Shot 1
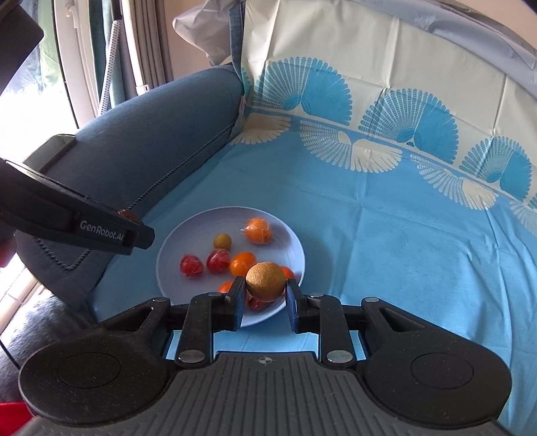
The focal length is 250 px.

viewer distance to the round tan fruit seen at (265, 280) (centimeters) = 13.0
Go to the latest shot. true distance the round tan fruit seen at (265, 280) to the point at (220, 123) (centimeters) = 52.0
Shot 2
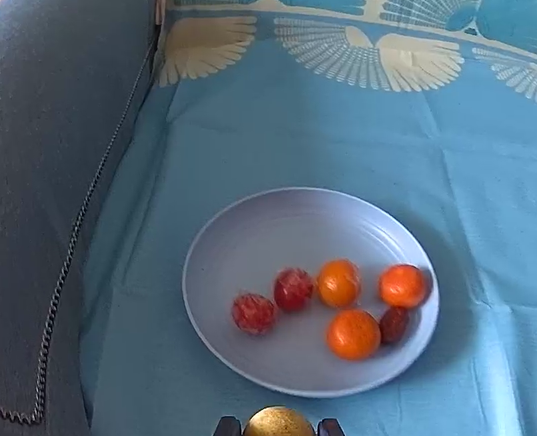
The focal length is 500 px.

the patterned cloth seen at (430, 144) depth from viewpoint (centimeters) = 54.5
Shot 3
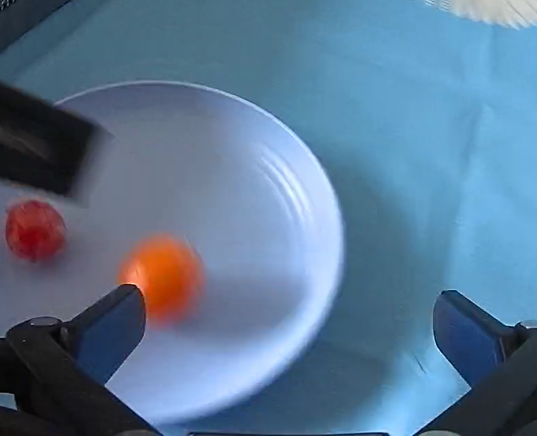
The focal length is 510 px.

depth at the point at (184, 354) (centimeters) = 22.5
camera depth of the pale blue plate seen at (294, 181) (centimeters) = 27.6
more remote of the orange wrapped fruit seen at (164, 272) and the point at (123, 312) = orange wrapped fruit seen at (164, 272)
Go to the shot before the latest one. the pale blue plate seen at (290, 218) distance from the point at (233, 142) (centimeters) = 13.3
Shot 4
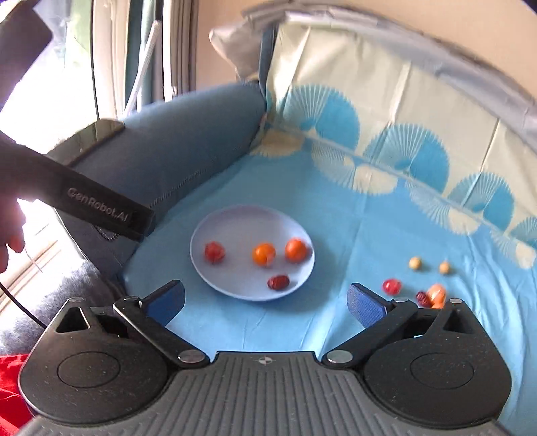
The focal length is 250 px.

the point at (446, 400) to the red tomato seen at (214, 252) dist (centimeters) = 36.5
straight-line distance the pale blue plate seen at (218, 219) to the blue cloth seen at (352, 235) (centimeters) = 26.5
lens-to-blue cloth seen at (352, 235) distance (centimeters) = 48.9
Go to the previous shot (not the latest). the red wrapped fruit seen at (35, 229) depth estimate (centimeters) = 23.4
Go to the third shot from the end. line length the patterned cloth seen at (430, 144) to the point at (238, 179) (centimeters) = 22.5
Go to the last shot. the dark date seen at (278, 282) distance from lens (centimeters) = 36.0
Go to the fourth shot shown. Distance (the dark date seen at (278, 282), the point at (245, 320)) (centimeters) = 7.4
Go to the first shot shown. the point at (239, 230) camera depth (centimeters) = 38.1
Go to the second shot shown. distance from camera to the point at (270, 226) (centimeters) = 43.2
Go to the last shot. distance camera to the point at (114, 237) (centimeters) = 32.7
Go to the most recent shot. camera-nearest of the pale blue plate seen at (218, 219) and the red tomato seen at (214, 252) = red tomato
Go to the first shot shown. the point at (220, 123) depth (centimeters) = 56.0
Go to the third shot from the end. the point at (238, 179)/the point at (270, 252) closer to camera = point at (270, 252)
